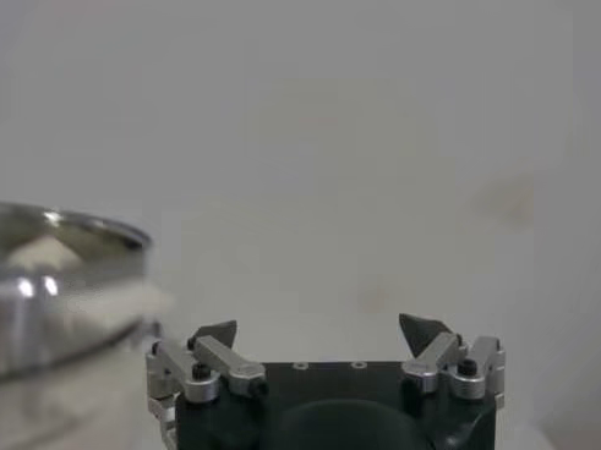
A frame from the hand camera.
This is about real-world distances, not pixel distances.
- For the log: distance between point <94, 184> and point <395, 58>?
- Estimated: 53.4 cm.
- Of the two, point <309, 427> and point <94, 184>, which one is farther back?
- Point <94, 184> lies farther out.
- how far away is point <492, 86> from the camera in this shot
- 57.8 cm or so.
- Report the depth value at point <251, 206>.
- 65.0 cm.
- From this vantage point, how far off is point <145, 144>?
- Close to 67.6 cm.
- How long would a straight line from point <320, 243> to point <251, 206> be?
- roughly 12.6 cm
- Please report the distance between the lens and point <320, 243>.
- That's 63.0 cm.
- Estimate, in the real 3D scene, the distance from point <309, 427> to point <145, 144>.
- Just about 64.0 cm.
